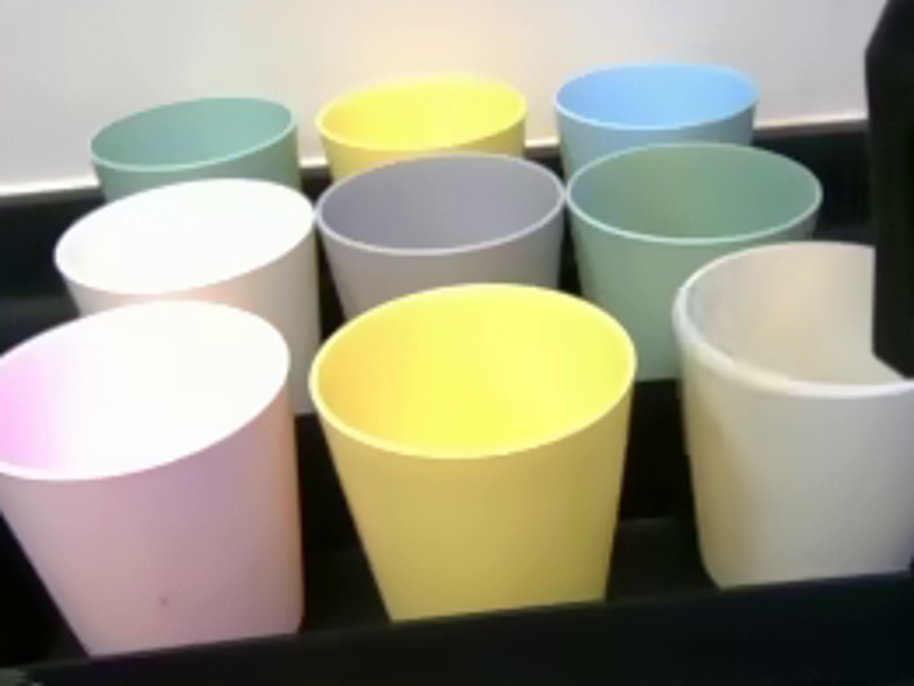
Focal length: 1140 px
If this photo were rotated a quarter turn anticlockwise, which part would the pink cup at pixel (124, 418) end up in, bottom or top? bottom
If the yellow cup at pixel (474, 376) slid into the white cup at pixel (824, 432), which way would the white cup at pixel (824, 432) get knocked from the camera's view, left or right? right
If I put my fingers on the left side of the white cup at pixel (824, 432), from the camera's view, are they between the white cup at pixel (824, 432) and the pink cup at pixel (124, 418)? yes
